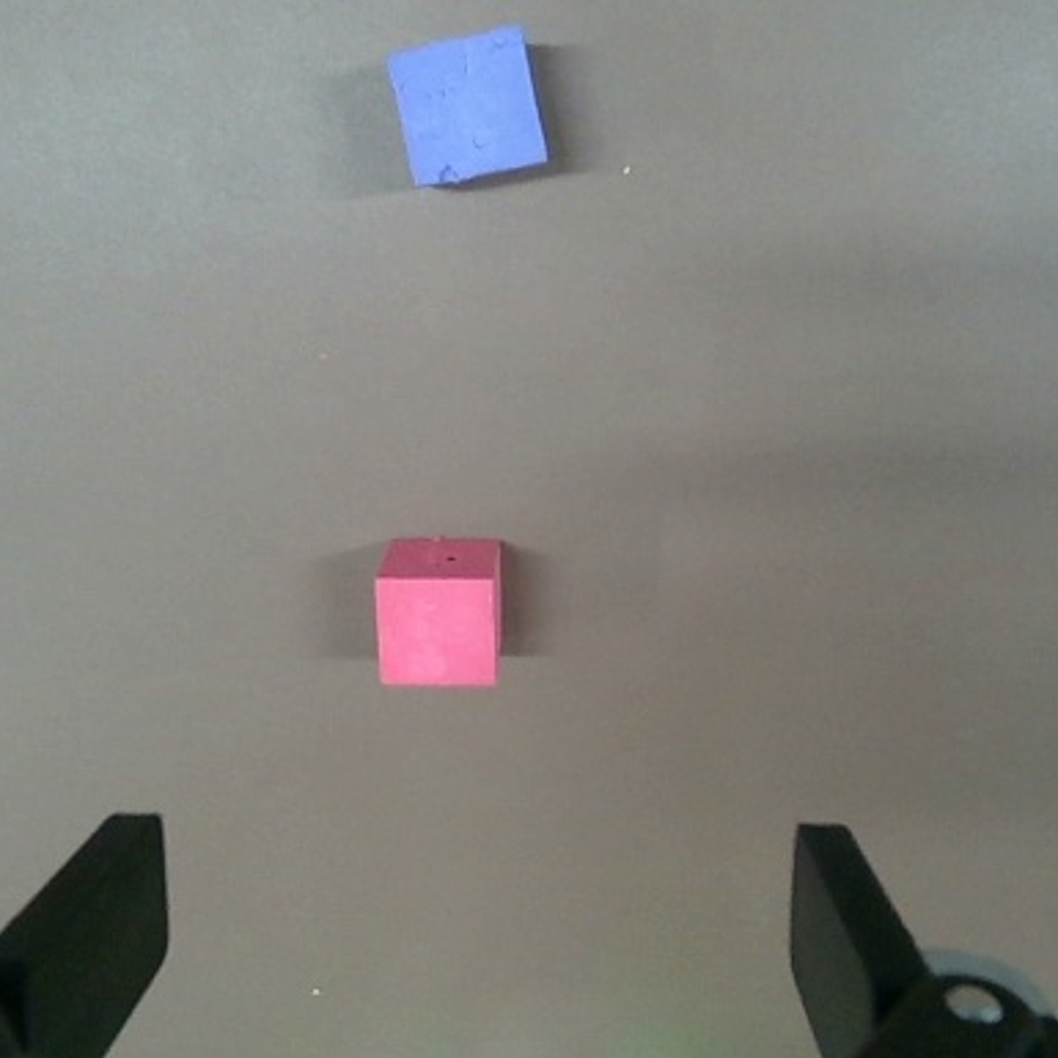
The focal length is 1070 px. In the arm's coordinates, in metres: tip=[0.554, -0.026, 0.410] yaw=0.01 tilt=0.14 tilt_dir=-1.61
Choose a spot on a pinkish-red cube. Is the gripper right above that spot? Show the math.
Pinkish-red cube: pixel (438, 586)
Where the gripper would land: (533, 418)
Error right in the image ≈ -0.048 m
Error up in the image ≈ -0.075 m
Image right, in the arm's axes = (cos(yaw), sin(yaw)) = (cos(0.01), sin(0.01)) = (1.000, 0.010)
Image up, in the arm's axes = (-sin(yaw), cos(yaw)) = (-0.010, 1.000)
Move = error right · image right + error up · image up = -0.048 · (1.000, 0.010) + (-0.075) · (-0.010, 1.000) = (-0.047, -0.075) m
New position = tip + move = (0.554, -0.026) + (-0.047, -0.075) = (0.507, -0.101) m
Distance to move = √((-0.047)² + (-0.075)²) = 0.089 m
Lined up (within 0.02 m)? 0.089 ≥ 0.02, so no
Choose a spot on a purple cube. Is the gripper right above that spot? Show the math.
Purple cube: pixel (468, 105)
Where the gripper would land: (533, 418)
Error right in the image ≈ -0.024 m
Error up in the image ≈ 0.152 m
Image right, in the arm's axes = (cos(yaw), sin(yaw)) = (cos(0.01), sin(0.01)) = (1.000, 0.010)
Image up, in the arm's axes = (-sin(yaw), cos(yaw)) = (-0.010, 1.000)
Move = error right · image right + error up · image up = -0.024 · (1.000, 0.010) + 0.152 · (-0.010, 1.000) = (-0.026, 0.152) m
New position = tip + move = (0.554, -0.026) + (-0.026, 0.152) = (0.528, 0.126) m
Distance to move = √((-0.026)² + 0.152²) = 0.154 m
Lined up (within 0.02 m)? 0.154 ≥ 0.02, so no
